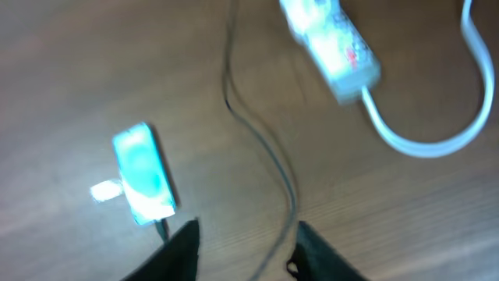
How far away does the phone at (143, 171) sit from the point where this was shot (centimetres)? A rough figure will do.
39 centimetres

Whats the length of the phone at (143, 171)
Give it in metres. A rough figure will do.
0.15 metres

